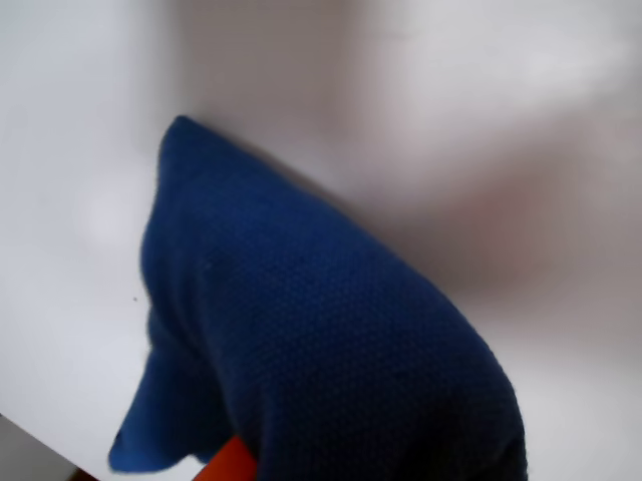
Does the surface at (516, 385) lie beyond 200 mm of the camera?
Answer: Nope.
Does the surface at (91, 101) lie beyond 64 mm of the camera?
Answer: Yep.
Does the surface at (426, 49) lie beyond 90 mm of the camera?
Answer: Nope.
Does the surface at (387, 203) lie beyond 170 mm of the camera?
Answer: Nope.
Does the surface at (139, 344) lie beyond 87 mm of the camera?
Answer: Yep.
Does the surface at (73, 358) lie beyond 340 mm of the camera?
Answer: Nope.
